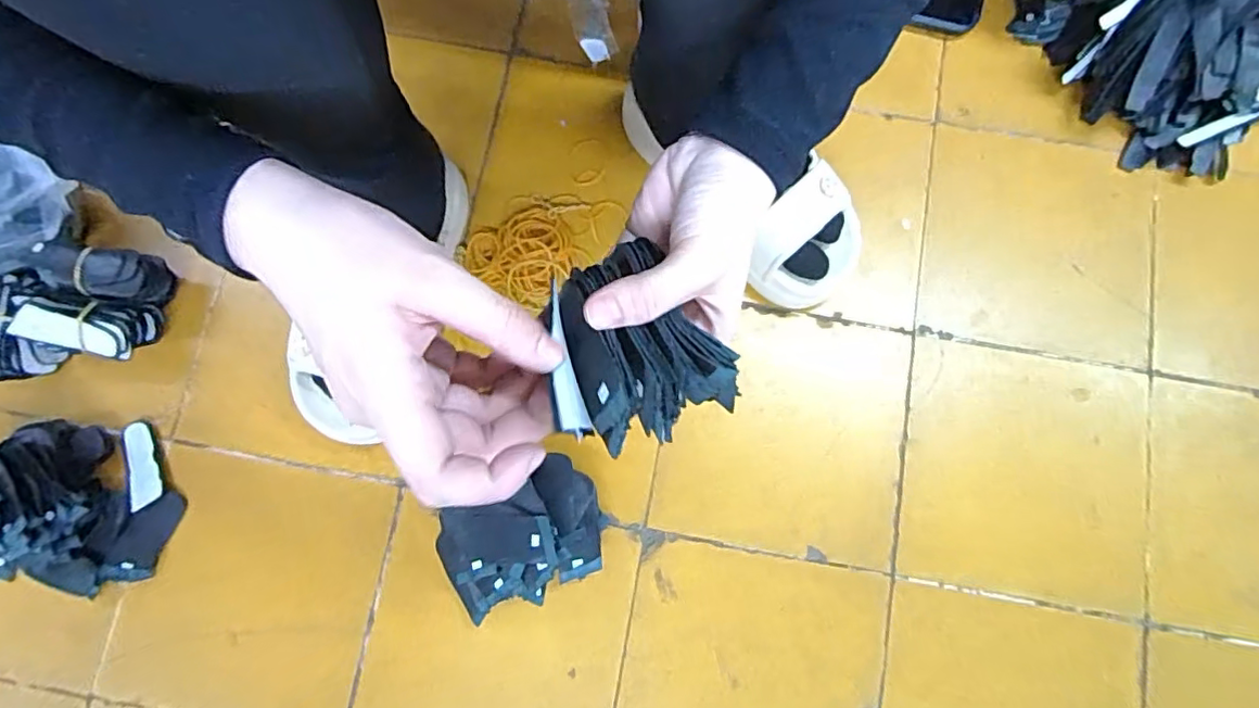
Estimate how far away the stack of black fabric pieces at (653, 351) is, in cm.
26.0
